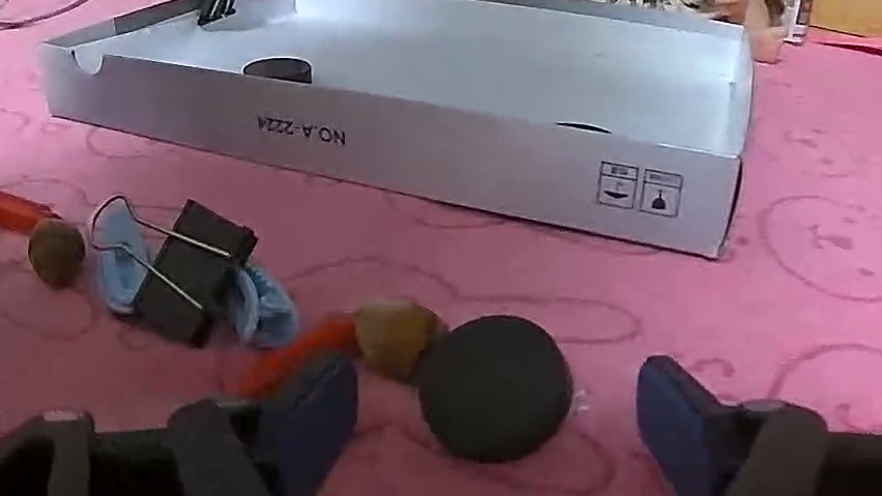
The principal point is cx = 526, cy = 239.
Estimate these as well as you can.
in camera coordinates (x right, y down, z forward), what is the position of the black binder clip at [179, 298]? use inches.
(-3.2, 1.2, 7.2)

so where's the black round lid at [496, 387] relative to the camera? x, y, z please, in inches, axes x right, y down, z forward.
(0.0, 1.8, 6.4)

